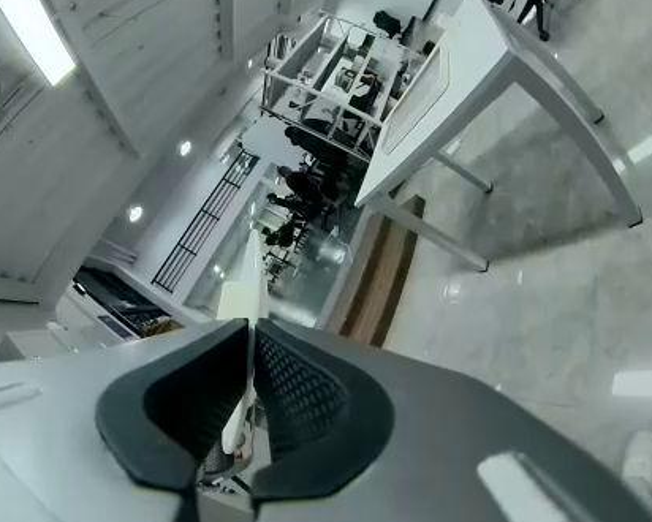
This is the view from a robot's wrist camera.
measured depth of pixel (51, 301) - 121 cm
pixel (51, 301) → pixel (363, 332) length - 251 cm
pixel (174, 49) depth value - 131 cm
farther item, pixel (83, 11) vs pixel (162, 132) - pixel (162, 132)
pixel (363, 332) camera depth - 162 cm
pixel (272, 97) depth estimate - 205 cm
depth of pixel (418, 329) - 128 cm
